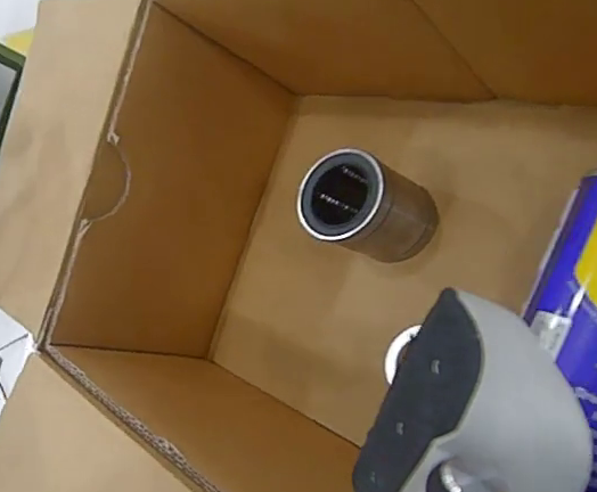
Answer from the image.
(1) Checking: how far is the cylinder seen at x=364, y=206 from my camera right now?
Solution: Estimated at 30.9cm.
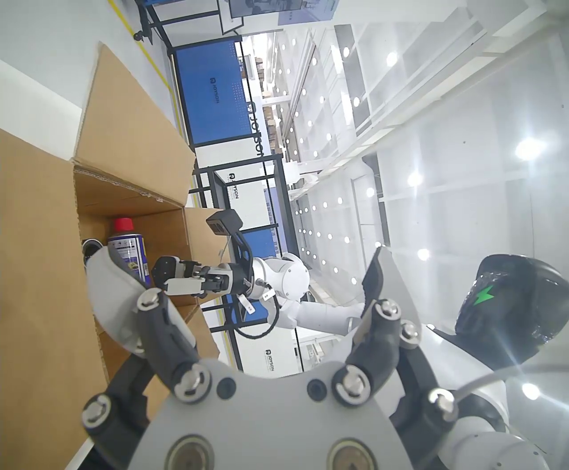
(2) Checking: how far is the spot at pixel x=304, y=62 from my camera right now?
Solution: Estimated at 485.5cm.
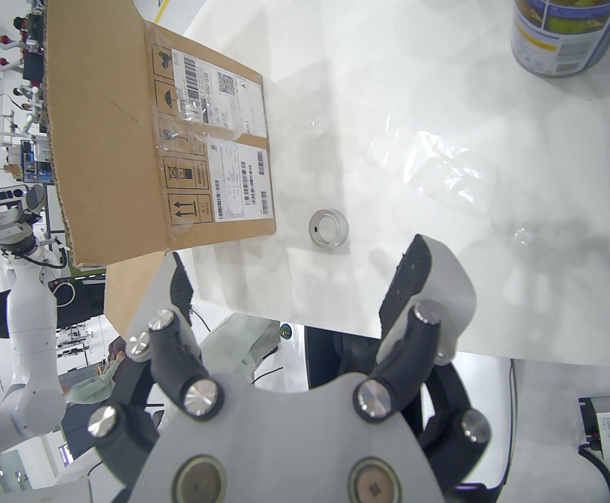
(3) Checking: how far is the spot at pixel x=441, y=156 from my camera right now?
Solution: Estimated at 19.6cm.
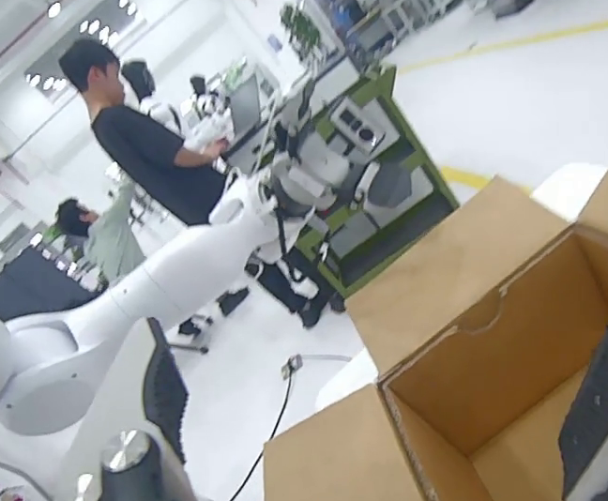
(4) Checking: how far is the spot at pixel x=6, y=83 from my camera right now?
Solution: Estimated at 591.8cm.
